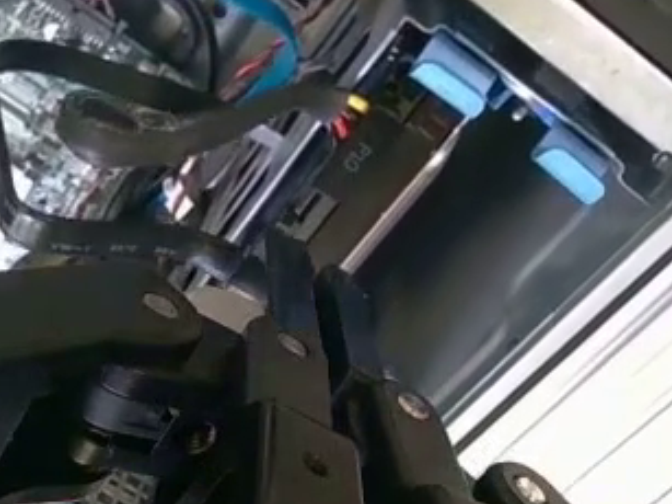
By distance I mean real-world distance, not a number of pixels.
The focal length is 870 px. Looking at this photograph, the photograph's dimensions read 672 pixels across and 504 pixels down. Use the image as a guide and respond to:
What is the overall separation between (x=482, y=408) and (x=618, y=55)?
0.086 meters

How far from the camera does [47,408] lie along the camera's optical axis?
10.4 centimetres

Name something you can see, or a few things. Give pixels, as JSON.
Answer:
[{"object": "black disk wire", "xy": [49, 228]}]

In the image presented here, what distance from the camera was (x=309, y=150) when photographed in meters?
0.202

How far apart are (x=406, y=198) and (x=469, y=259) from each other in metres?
0.069

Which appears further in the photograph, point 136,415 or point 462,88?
point 462,88

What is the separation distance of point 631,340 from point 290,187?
23.4 centimetres

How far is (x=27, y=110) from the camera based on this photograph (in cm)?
33.4

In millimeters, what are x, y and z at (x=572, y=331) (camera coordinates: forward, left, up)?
(197, -52, -18)

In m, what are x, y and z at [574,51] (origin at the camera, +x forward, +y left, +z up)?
(0.167, -0.044, 0.037)

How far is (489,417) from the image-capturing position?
20.9 cm

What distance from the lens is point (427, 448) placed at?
0.116 metres

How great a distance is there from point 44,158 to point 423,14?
0.210 meters

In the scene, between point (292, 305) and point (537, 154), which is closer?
point (292, 305)

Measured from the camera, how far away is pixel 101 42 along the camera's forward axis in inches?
12.57

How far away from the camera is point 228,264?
15.7cm

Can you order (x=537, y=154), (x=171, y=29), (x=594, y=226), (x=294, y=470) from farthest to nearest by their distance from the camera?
(x=171, y=29) → (x=594, y=226) → (x=537, y=154) → (x=294, y=470)

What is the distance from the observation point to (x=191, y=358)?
0.113 metres
